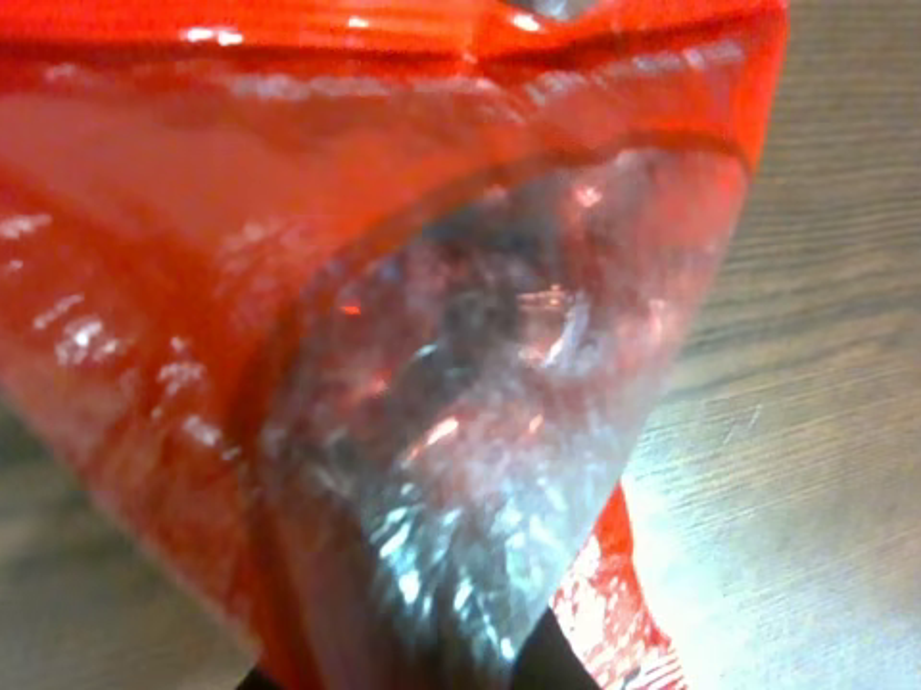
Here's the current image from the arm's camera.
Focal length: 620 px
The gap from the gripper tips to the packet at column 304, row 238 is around 56mm.
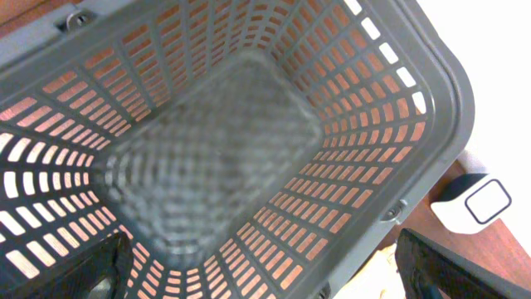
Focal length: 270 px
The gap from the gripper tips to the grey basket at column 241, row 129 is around 383mm.
